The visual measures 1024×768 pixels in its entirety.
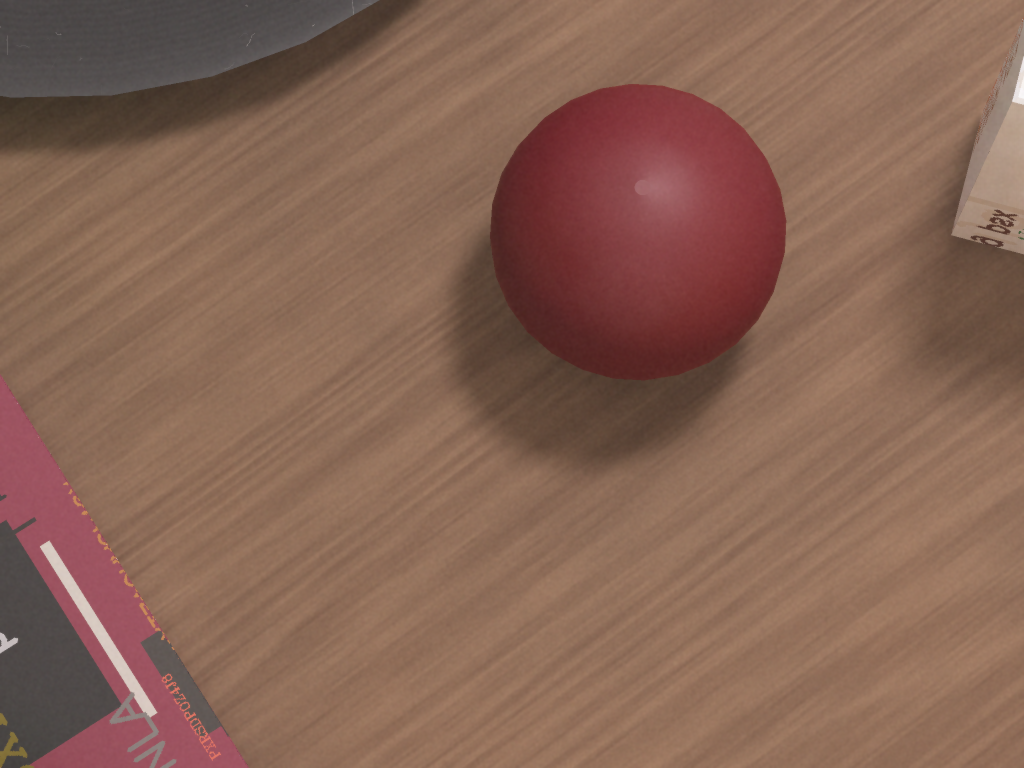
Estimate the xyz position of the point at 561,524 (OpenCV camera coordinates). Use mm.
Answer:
(10, 28, 592)

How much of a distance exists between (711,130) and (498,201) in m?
0.04

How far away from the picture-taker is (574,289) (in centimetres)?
55.4

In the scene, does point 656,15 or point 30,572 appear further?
point 656,15

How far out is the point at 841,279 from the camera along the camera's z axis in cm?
60.4

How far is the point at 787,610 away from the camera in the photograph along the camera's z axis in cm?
58.8

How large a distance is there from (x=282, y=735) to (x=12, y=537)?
6.5 centimetres

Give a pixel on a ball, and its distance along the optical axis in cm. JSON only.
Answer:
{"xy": [637, 232], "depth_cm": 54.9}

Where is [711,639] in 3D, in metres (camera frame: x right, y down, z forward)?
(0.039, 0.050, 0.587)

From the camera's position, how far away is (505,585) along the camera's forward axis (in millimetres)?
589

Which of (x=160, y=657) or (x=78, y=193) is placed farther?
(x=78, y=193)

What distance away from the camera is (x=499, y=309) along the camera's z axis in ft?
1.98

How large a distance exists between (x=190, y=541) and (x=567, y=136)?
112 millimetres

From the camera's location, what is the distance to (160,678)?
1.869 feet

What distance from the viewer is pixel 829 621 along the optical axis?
587 mm

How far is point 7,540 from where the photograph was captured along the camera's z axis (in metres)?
0.58

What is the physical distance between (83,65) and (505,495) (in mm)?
120
